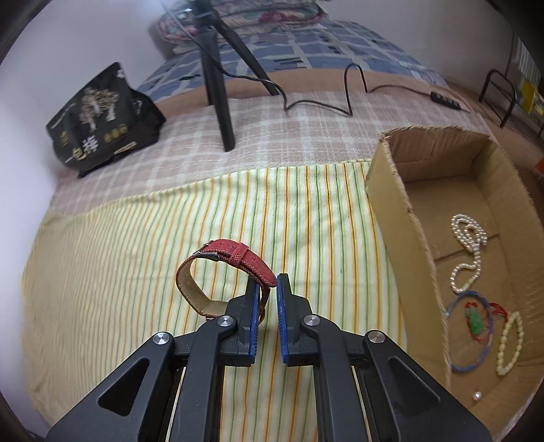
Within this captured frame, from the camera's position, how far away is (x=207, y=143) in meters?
0.245

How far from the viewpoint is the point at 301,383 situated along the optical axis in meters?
0.115

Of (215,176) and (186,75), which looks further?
(186,75)

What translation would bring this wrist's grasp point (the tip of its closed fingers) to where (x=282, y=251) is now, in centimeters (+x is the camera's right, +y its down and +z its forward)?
(1.1, -1.7, 3.3)

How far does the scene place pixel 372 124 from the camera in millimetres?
215

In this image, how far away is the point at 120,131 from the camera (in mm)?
239

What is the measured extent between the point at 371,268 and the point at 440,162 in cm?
12.7

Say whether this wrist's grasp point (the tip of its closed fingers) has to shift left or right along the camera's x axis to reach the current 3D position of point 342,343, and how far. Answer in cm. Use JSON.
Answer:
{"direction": "right", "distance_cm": 2.6}

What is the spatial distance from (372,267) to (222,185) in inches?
6.00

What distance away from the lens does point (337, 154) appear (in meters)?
0.200

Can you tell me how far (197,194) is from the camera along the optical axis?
7.99 inches

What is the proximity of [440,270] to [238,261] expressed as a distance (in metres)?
0.157

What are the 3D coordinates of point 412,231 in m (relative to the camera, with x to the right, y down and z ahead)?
(0.078, 0.003, 0.093)

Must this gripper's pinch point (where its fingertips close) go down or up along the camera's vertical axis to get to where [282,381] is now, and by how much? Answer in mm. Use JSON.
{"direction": "down", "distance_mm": 74}

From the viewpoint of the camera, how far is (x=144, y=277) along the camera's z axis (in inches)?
6.77

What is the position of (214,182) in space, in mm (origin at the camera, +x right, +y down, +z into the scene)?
(-53, -43, 201)

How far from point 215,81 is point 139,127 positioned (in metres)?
0.145

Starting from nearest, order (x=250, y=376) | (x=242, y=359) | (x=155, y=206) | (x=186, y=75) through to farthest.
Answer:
(x=242, y=359) → (x=250, y=376) → (x=155, y=206) → (x=186, y=75)

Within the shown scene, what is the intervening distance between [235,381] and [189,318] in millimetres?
63

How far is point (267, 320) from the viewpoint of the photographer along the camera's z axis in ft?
0.466

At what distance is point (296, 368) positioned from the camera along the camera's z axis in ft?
0.396

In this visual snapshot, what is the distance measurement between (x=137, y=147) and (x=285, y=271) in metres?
0.296

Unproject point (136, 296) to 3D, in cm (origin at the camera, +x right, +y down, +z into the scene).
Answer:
(-12.6, 6.8, 16.4)

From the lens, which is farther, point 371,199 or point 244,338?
point 371,199

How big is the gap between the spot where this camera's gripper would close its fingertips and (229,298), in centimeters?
4.4

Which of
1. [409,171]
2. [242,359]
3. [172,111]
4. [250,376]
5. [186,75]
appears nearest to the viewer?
[242,359]
